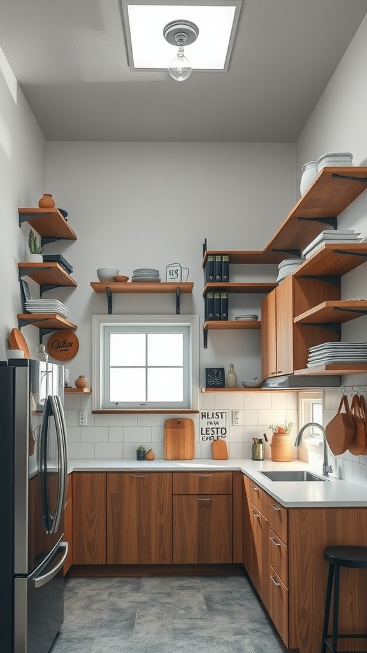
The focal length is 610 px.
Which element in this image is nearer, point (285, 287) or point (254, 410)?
point (285, 287)

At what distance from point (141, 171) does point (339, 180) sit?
231 centimetres

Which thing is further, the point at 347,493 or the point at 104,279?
the point at 104,279

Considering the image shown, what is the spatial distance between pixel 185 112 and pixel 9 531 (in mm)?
3149

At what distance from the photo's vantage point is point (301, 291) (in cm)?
360

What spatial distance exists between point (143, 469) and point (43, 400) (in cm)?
159

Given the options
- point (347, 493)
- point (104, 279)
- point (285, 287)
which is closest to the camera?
point (347, 493)

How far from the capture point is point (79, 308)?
4.88 metres

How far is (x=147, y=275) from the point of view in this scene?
15.1 feet

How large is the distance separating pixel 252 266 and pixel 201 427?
1348mm

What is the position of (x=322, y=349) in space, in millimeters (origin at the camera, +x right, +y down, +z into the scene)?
(681, 114, 3006)

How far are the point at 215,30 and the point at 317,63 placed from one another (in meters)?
0.76

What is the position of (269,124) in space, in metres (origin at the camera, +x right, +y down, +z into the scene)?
(0.65, -1.53, 4.64)

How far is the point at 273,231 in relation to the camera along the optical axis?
4953 millimetres

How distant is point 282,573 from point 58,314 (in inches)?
87.5

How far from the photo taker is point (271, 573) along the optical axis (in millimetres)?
3252

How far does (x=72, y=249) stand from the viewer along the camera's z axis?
194 inches

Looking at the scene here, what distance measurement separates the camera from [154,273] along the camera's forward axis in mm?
4656

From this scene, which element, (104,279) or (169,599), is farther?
(104,279)

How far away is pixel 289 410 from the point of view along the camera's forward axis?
4.82m

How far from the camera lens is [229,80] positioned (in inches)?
157

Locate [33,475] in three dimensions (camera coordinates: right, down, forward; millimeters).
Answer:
(-651, 646, 2666)

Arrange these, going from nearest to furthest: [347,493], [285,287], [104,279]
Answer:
1. [347,493]
2. [285,287]
3. [104,279]
